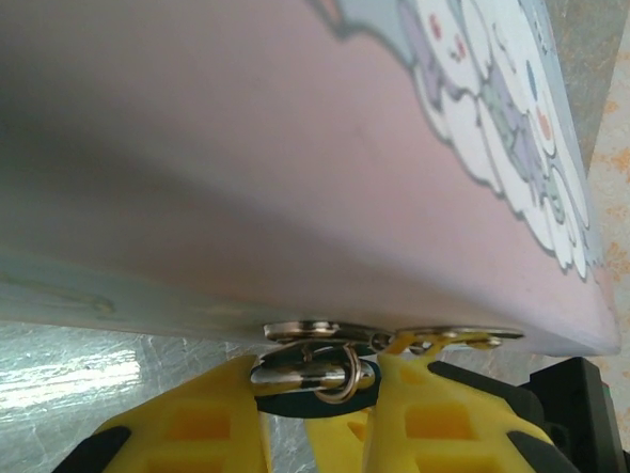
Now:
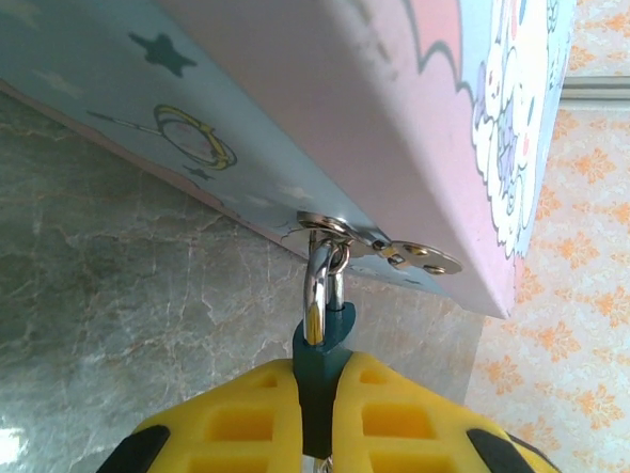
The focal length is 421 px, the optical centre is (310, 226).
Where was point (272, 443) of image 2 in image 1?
on the gripper
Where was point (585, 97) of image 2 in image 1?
out of view
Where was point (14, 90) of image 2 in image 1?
out of view
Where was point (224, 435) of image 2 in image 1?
on the gripper
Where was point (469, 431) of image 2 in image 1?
on the gripper
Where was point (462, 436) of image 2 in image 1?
on the gripper
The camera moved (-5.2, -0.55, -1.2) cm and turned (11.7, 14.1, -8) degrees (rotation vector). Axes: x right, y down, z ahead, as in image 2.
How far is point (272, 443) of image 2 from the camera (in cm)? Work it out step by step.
In image 1: it moves with the camera, so can't triangulate
Estimated depth ≈ 6.0 cm
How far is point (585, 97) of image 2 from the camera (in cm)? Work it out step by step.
In image 1: out of view, so can't triangulate
Estimated depth ≈ 68.9 cm
